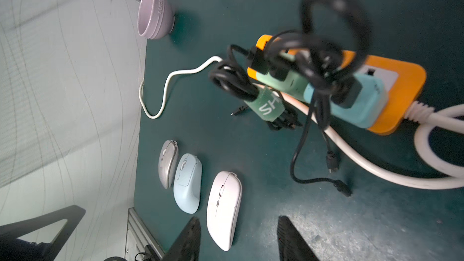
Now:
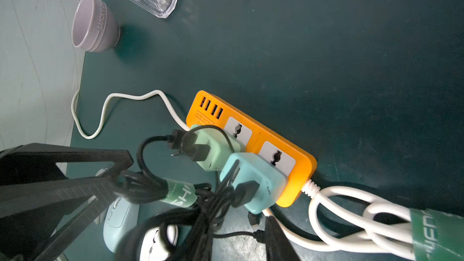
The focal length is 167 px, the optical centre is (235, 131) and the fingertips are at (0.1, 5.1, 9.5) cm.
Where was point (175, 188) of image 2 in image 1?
[264, 93]
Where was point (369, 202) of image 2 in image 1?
out of view
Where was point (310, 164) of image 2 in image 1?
[422, 73]
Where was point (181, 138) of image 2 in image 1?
[263, 55]
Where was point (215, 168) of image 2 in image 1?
[296, 88]
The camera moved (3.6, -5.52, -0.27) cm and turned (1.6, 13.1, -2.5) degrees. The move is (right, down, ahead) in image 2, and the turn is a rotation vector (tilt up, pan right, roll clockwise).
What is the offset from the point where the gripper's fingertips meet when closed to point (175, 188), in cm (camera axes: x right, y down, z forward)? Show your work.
Match in image 1: (264, 93)
Lens distortion: small
Without the rotation = (264, 93) rotated by (-1.6, -13.1, 2.5) degrees = (227, 99)
Shift in y = 99 - 188 = -89 px
Pixels from centre = 99 - 131 = -32 px
Depth = (focal length × move down - pixels from centre × move ahead) / shift = (167 × (-5.52) - (-32) × (-0.27)) / (-89) = (-921.84 - 8.64) / (-89) = -930.48 / (-89) = 10.5 cm
Right of the camera ≈ -3.8 cm
Down from the camera ≈ 3.3 cm
Offset = (right, down, depth) - fingertips = (-3.8, 3.3, 10.5) - (0.1, 5.1, 9.5) = (-3.9, -1.8, 1.0) cm
Would the fingertips close on that exact spot? no
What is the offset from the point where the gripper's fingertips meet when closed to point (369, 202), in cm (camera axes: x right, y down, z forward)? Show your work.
Match in image 1: out of view, so can't triangulate
Depth by eye ≈ 14.1 cm
Right of the camera ≈ 11.3 cm
Down from the camera ≈ 5.6 cm
Offset = (right, down, depth) - fingertips = (11.3, 5.6, 14.1) - (0.1, 5.1, 9.5) = (11.2, 0.5, 4.6) cm
Would the fingertips close on that exact spot? no
